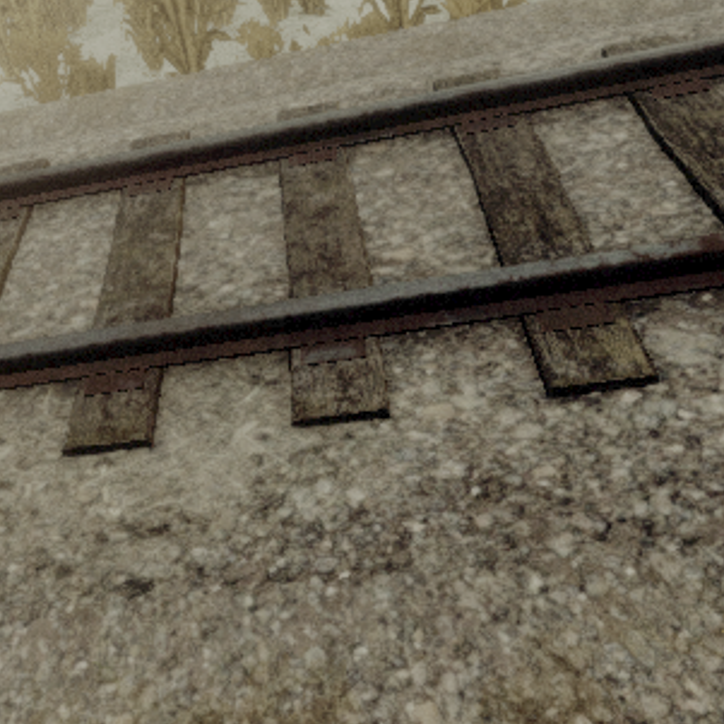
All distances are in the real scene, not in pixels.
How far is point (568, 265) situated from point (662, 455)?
807 mm

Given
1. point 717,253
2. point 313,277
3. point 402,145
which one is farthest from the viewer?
point 402,145

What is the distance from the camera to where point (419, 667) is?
2703 millimetres

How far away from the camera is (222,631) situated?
2.83 meters

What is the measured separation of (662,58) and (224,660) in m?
3.71

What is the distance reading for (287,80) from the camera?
18.0 ft

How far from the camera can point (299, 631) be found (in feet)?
9.21

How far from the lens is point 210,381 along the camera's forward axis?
134 inches

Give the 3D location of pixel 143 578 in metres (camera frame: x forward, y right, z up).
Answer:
(2.95, -0.85, -0.82)

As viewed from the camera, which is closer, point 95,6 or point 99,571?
point 99,571

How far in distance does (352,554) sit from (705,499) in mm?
1214

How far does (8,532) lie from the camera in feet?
9.93

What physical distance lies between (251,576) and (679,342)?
189 centimetres

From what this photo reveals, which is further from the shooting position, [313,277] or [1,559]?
[313,277]

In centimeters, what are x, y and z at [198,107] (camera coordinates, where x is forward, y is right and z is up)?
(542, -122, 190)

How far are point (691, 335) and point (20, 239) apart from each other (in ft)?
11.5

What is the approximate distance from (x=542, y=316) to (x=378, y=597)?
1326mm

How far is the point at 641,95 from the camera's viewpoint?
14.4 feet

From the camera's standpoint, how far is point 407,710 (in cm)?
262

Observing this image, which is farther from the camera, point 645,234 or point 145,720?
point 645,234

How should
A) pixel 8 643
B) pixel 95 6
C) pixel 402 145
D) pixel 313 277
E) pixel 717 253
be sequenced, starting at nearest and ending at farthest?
pixel 8 643 → pixel 717 253 → pixel 313 277 → pixel 402 145 → pixel 95 6

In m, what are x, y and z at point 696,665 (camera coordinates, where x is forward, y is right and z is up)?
(2.66, 0.96, -0.88)

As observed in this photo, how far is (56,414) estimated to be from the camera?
3368 millimetres
